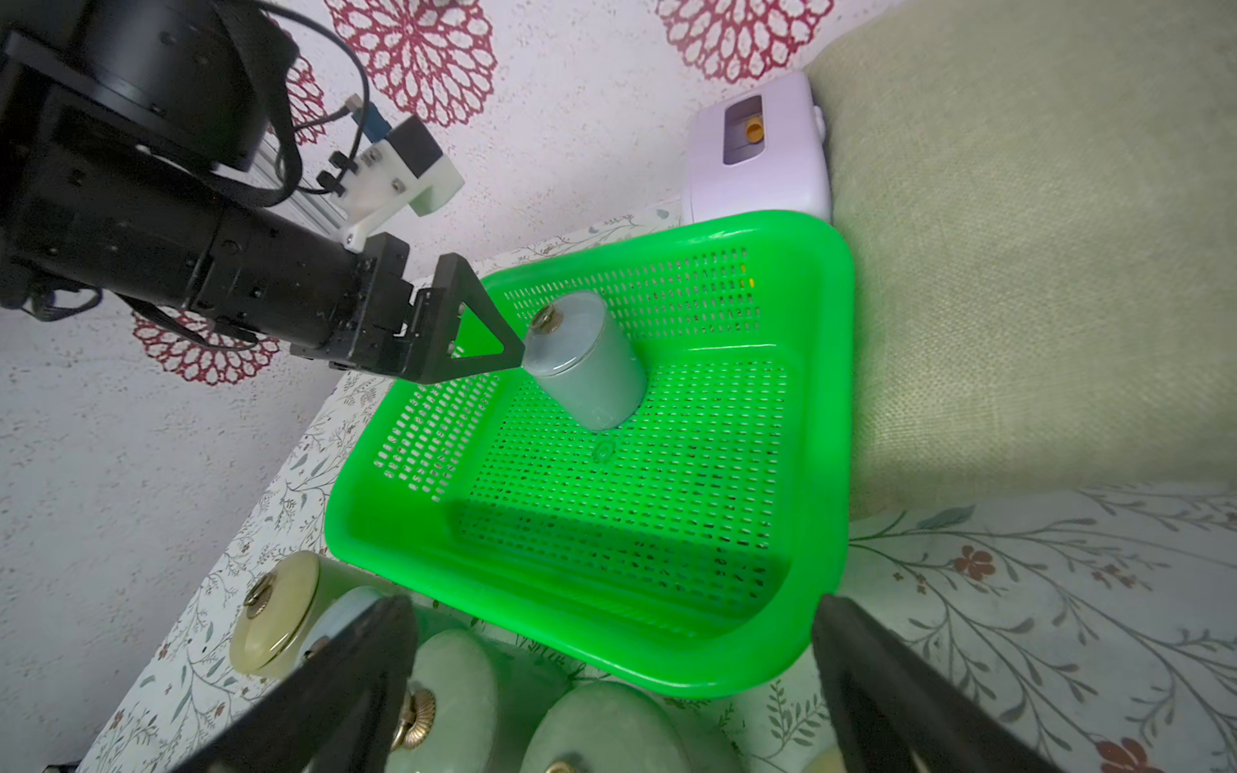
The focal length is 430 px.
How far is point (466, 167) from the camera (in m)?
0.640
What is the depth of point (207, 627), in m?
0.511
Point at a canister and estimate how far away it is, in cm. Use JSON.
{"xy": [582, 361], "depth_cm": 31.4}
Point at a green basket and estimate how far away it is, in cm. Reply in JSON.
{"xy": [650, 543], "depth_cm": 30.6}
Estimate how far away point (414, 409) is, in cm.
40.8
